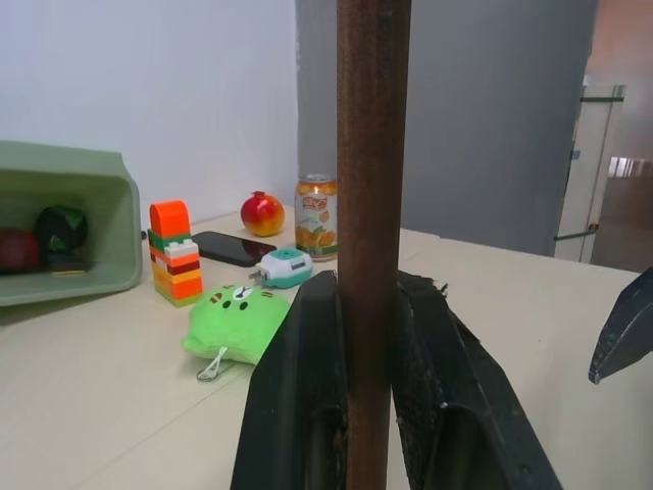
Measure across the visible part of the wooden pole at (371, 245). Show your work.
Real size ≈ 1.2 cm
Opposite edges: (339, 245), (398, 245)
Size in the image = 398 - 339 = 59 px
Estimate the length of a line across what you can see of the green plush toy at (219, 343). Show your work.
Real size ≈ 9.1 cm
Opposite edges: (199, 378), (253, 287)
Size in the image = √((253 - 199)² + (378 - 287)²) = 106 px
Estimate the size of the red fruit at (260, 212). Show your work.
Real size ≈ 7.3 cm
Opposite edges: (248, 200), (279, 231)
Size in the image = √((279 - 248)² + (231 - 200)²) = 44 px
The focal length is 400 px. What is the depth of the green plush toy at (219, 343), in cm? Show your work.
Depth = focal length × real size / size in the image = 400 × 9.1 / 106 = 34.3 cm
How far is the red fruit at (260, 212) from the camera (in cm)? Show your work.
Depth = focal length × real size / size in the image = 400 × 7.3 / 44 = 66.4 cm
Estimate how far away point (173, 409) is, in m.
0.287
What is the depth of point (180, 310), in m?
0.435
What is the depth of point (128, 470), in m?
0.238
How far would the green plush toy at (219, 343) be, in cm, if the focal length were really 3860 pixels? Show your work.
Depth = focal length × real size / size in the image = 3860 × 9.1 / 106 = 331.4 cm
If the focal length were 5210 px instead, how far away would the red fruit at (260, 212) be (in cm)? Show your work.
Depth = focal length × real size / size in the image = 5210 × 7.3 / 44 = 864.4 cm
